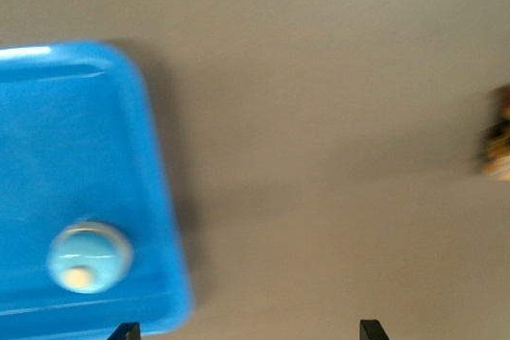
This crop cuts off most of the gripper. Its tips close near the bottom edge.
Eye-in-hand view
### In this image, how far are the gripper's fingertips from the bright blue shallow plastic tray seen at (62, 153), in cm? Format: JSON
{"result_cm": 24.0}

